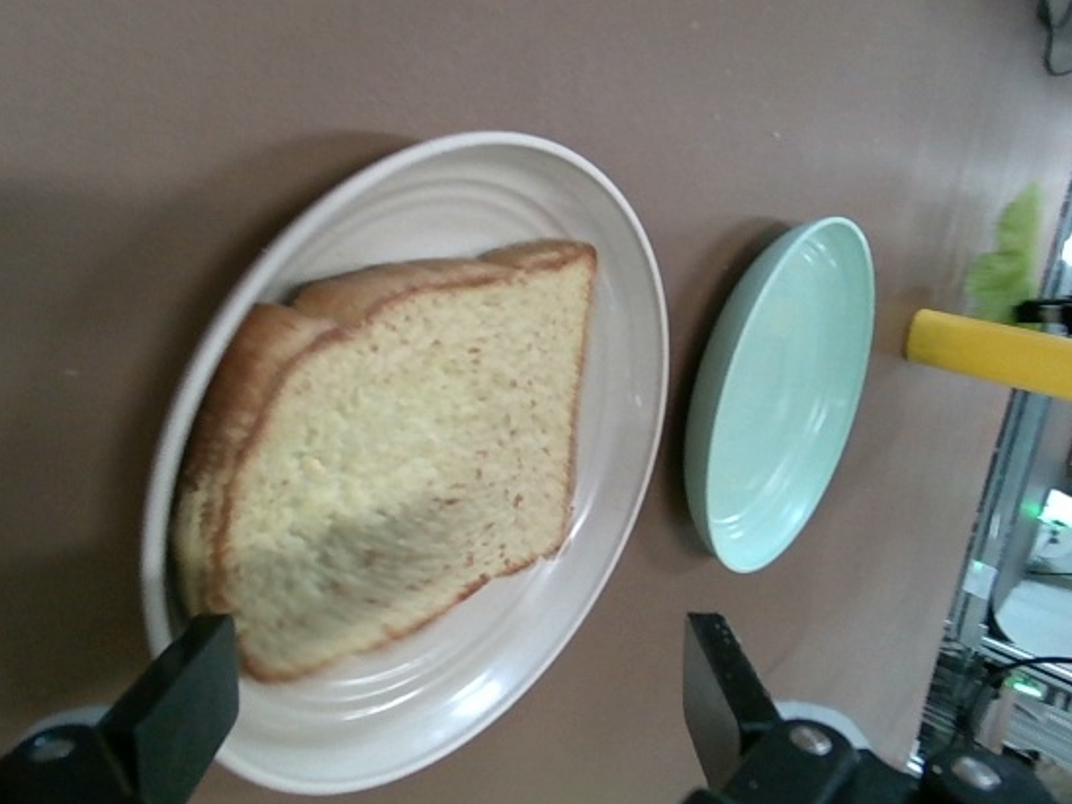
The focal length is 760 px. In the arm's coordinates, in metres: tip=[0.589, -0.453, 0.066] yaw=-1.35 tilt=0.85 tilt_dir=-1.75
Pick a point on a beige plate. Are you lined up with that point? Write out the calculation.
Beige plate: pixel (619, 257)
Where the gripper would land if it went straight down: (328, 534)
Gap right in the picture ≈ 0.128 m
Gap up in the picture ≈ 0.047 m
Picture right, in the arm's axes = (cos(yaw), sin(yaw)) = (cos(-1.35), sin(-1.35)) = (0.219, -0.976)
Picture up, in the arm's axes = (-sin(yaw), cos(yaw)) = (0.976, 0.219)
Move = gap right * picture right + gap up * picture up = 0.128 * (0.219, -0.976) + 0.047 * (0.976, 0.219) = (0.074, -0.115) m
Goal = tip + move = (0.589, -0.453) + (0.074, -0.115) = (0.663, -0.568) m
Distance to move = sqrt(0.074^2 + (-0.115)^2) = 0.137 m
Lined up (within 0.02 m)? 0.137 >= 0.02, so no
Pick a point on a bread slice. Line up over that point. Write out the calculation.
Bread slice: pixel (407, 433)
Where the gripper would land if it went straight down: (328, 534)
Gap right in the picture ≈ 0.027 m
Gap up in the picture ≈ 0.020 m
Picture right, in the arm's axes = (cos(yaw), sin(yaw)) = (cos(-1.35), sin(-1.35)) = (0.219, -0.976)
Picture up, in the arm's axes = (-sin(yaw), cos(yaw)) = (0.976, 0.219)
Move = gap right * picture right + gap up * picture up = 0.027 * (0.219, -0.976) + 0.020 * (0.976, 0.219) = (0.025, -0.022) m
Goal = tip + move = (0.589, -0.453) + (0.025, -0.022) = (0.614, -0.475) m
Distance to move = sqrt(0.025^2 + (-0.022)^2) = 0.033 m
Lined up to begin with (within 0.02 m)? 0.033 >= 0.02, so no
